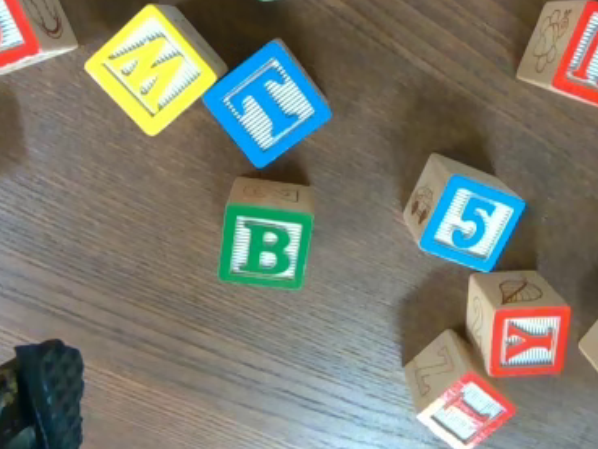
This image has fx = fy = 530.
Operator: left or right of the gripper, the blue-topped block at 266,101?
Robot: left
Operator: remaining end effector advance to the blue-topped block at 266,101?
Robot: 92 millimeters
Operator: How far would my fingertips travel in a straight line to get to the yellow block at 151,68?
Robot: 112 millimeters
